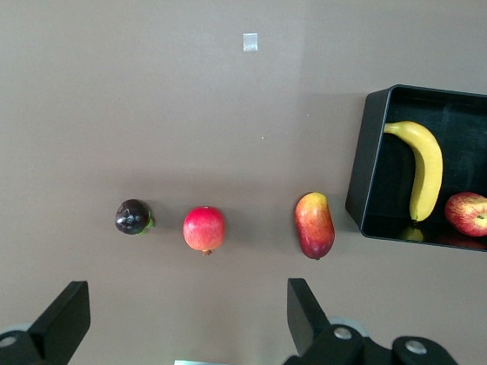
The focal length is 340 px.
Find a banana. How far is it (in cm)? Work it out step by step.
Location: (424, 169)
Edge pixels: (406, 121), (433, 209)
Size in pixels = √((433 - 406)² + (209 - 121)²) = 92 px
True size ≈ 16.6 cm
Distance from the camera = focal length · true size / size in pixels = 340 · 16.6 / 92 = 61.3 cm
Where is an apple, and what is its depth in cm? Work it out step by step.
Location: (468, 214)
Edge pixels: (465, 192), (465, 235)
Size in pixels = 235 - 192 = 43 px
True size ≈ 7.5 cm
Distance from the camera = focal length · true size / size in pixels = 340 · 7.5 / 43 = 59.3 cm
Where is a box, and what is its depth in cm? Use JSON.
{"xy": [364, 165], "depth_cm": 55.8}
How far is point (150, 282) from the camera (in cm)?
66.8
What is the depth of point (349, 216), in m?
0.63
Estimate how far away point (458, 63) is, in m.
0.57
